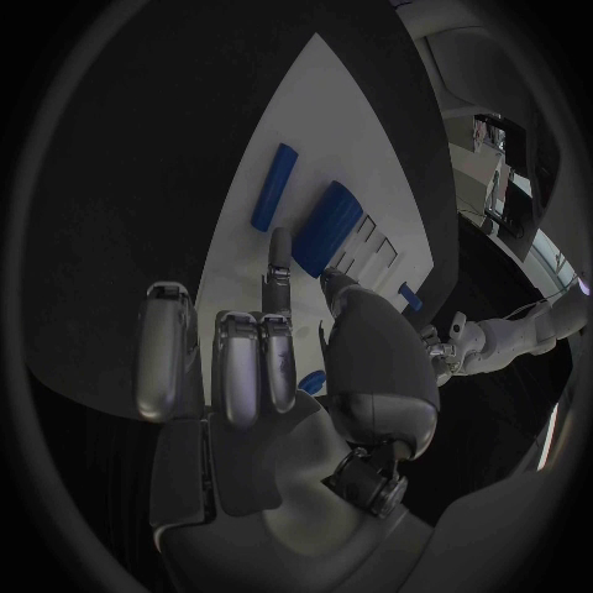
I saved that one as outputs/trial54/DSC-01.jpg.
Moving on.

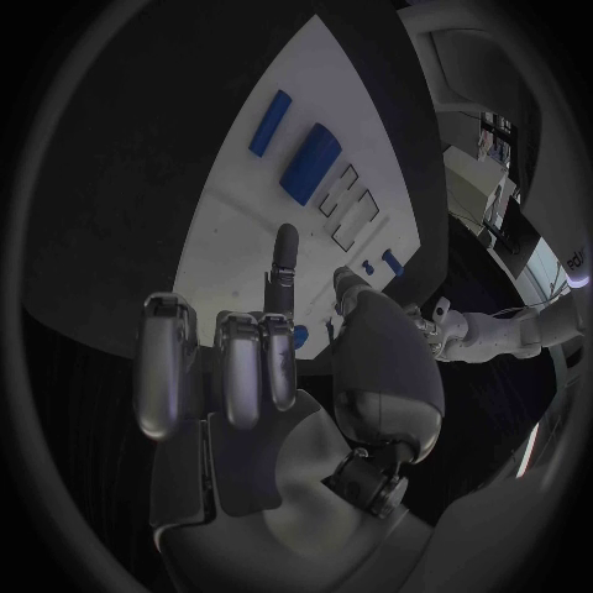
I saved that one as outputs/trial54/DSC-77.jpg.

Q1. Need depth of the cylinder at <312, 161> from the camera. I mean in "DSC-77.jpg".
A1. The cylinder at <312, 161> sits about 12.9 cm away.

